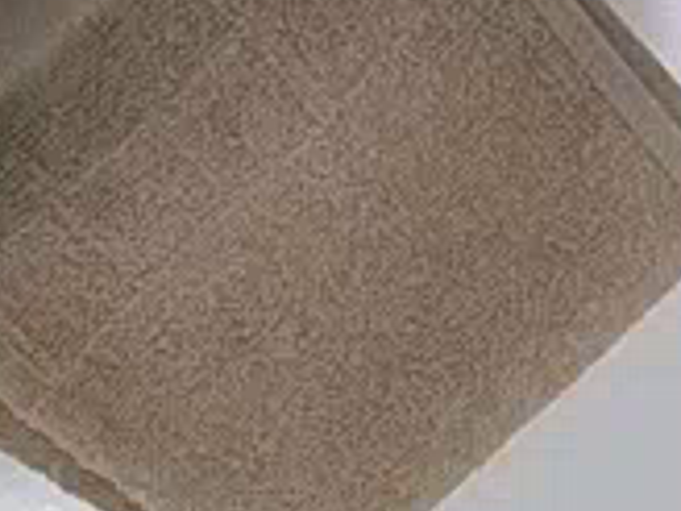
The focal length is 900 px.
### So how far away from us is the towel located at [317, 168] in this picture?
21.5 cm

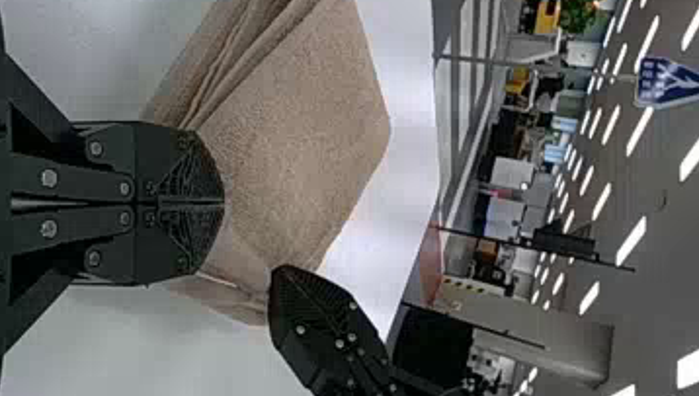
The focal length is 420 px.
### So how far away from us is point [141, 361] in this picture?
23.0 cm

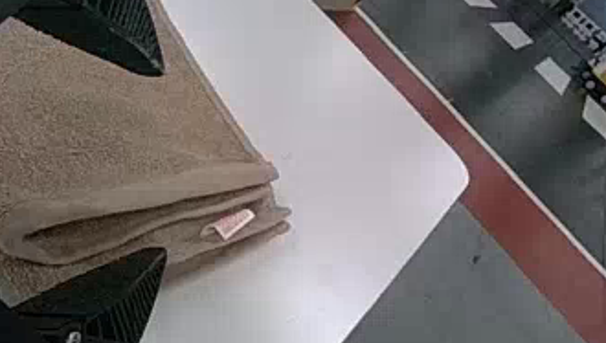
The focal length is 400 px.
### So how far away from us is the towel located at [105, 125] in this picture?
27.1 cm

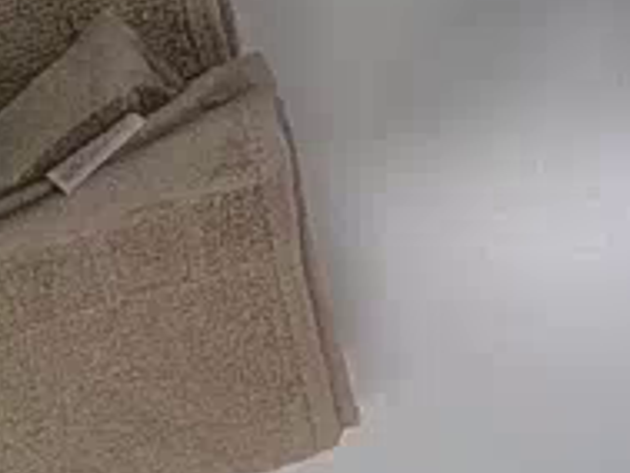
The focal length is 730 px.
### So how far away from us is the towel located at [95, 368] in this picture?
23.5 cm

